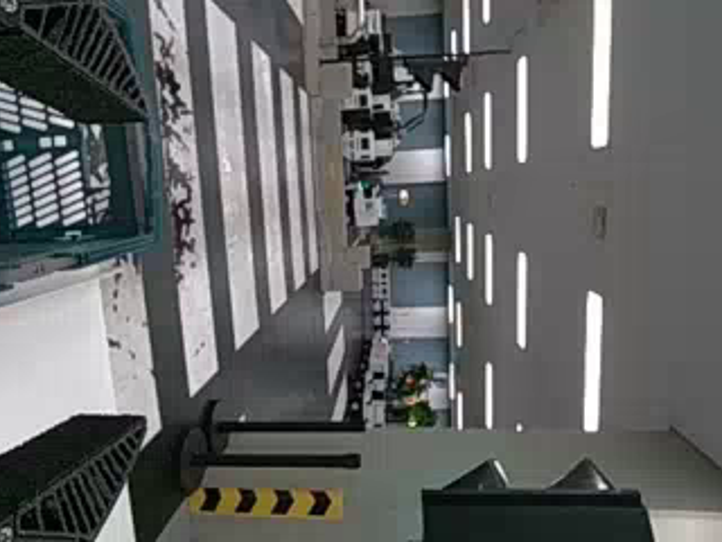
lens-to-point x=289, y=459 distance (m) = 2.4
point x=238, y=247 depth from viewpoint (m) = 3.3
nearer of point x=100, y=256 and point x=515, y=362 = point x=100, y=256
